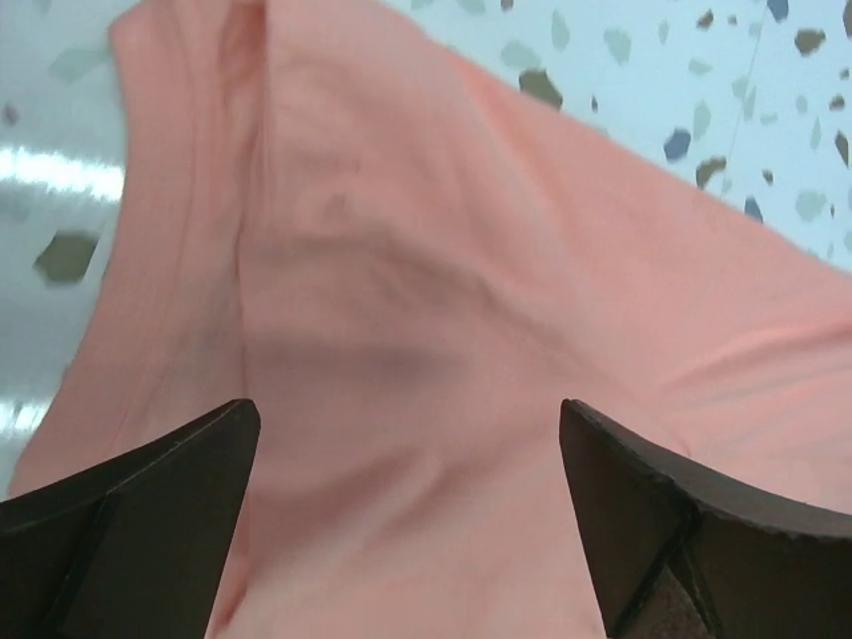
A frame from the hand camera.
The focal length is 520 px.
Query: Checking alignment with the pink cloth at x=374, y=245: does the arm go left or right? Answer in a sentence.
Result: With the gripper as reference, the pink cloth sits to the left.
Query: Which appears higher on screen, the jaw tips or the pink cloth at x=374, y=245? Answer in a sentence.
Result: In the picture, the pink cloth at x=374, y=245 appears higher than the jaw tips.
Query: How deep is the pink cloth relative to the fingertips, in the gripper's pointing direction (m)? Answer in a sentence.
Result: To be level with the pink cloth, the gripper must still advance 0.066 m.
